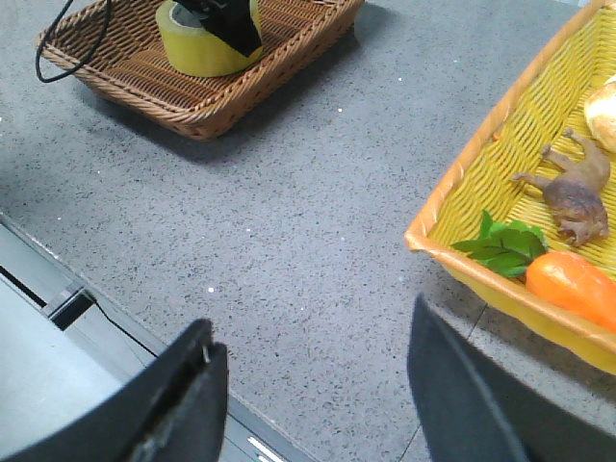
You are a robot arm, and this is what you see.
what depth is the yellow basket at (x=471, y=173) at
Use centimetres. 34.9 cm.
Say whether the toy animal at (x=574, y=193) is less than 20 cm from the pincer tips. Reply YES or NO. NO.
fingertips to the tape at (x=197, y=48) under 96 cm? Reply YES or NO. YES.
Relative to my gripper, is the yellow basket at (x=471, y=173) on the left or the right? Right.
